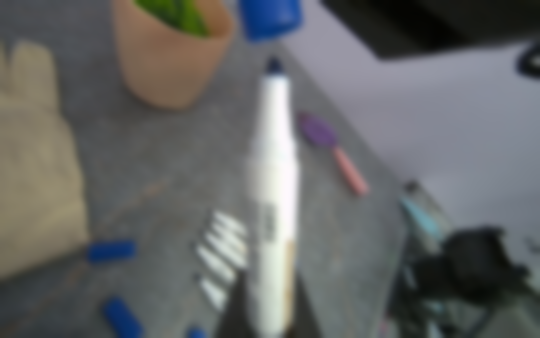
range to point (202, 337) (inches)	8
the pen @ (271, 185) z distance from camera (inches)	2
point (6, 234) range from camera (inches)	6
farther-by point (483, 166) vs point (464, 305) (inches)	5
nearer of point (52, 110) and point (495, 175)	point (52, 110)
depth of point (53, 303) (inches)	6
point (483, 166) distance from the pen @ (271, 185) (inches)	28
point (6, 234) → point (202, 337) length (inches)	7
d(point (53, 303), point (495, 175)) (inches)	32
